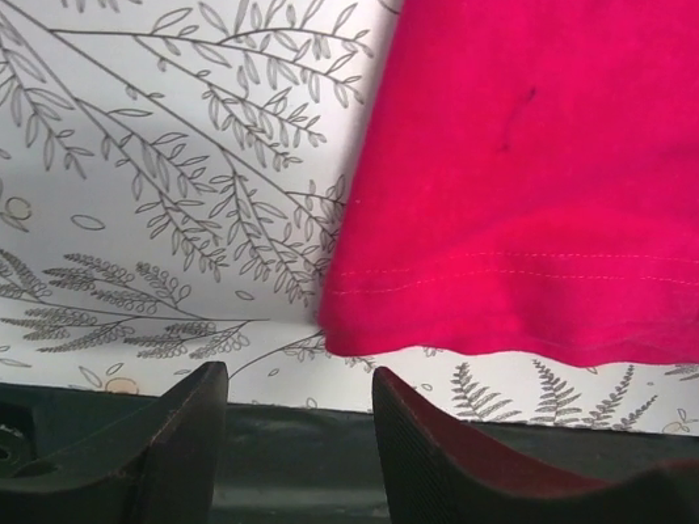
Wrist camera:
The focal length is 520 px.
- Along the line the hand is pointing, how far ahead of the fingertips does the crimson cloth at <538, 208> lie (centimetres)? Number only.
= 3.2
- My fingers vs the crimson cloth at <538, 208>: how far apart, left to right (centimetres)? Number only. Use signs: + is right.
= +6.8
